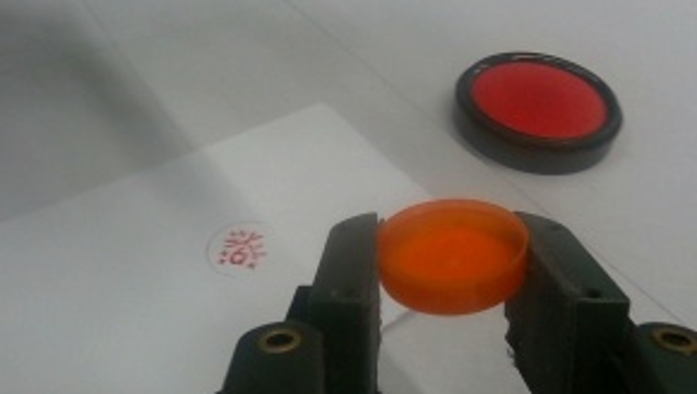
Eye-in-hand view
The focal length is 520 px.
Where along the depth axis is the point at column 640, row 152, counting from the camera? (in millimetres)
Around 206 millimetres.
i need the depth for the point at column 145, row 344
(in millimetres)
Around 149 millimetres.
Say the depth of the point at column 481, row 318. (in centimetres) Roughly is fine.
Around 15 centimetres.
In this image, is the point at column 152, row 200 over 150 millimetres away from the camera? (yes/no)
Yes.
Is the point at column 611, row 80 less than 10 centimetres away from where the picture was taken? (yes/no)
No.
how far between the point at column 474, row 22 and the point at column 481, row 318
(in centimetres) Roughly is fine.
Around 19 centimetres.
